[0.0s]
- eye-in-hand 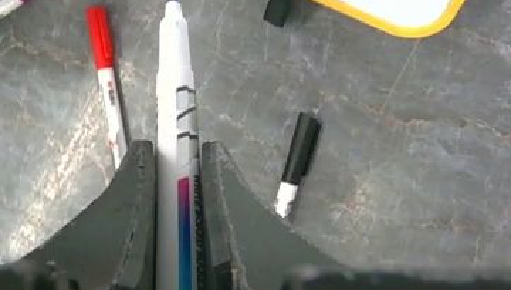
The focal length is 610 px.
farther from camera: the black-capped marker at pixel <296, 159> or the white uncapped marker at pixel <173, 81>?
black-capped marker

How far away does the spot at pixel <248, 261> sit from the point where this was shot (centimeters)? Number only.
8.1

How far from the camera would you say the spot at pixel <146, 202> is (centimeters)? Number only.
10.4

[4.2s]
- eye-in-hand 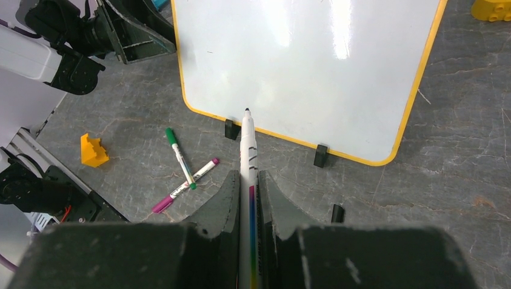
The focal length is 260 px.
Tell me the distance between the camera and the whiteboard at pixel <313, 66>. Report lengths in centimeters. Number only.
31.0

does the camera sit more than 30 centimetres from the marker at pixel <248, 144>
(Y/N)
N

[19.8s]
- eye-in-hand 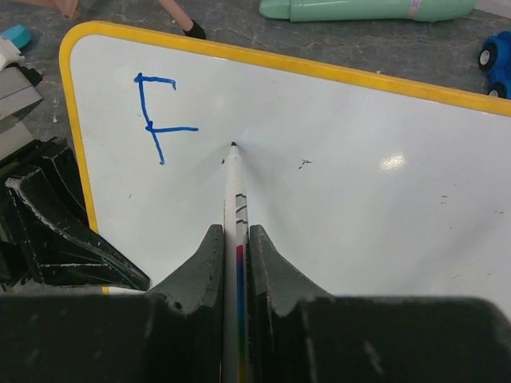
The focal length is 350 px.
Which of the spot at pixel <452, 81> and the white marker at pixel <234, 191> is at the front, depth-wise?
white marker at pixel <234, 191>

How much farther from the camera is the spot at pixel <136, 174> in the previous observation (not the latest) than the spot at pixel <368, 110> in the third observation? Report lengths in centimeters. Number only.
32.9

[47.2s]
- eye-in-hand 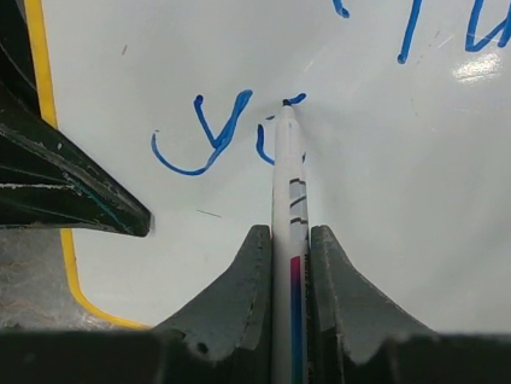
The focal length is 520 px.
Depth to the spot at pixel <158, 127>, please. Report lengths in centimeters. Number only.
20.3

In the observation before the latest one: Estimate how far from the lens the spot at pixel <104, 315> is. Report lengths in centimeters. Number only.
3.2

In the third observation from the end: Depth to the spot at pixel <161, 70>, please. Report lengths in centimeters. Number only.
56.3

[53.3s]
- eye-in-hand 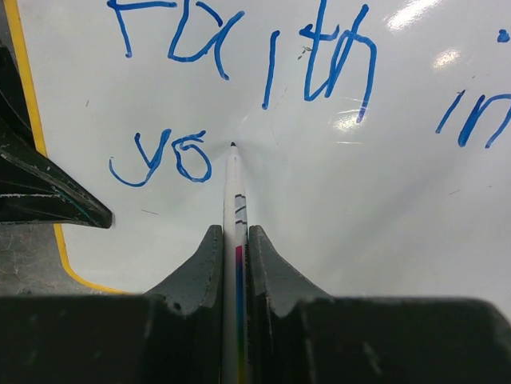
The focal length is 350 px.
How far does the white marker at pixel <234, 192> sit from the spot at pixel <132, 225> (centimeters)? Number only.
11.5

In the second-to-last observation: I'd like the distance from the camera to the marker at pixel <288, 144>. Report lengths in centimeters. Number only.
16.2

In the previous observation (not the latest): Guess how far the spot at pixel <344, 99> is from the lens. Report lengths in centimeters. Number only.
17.5

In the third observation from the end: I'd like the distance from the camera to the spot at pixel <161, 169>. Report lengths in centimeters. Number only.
20.3

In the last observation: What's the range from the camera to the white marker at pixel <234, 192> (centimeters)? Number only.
15.0

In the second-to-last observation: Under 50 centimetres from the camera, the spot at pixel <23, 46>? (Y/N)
Y

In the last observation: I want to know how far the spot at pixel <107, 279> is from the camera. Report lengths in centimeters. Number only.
27.6

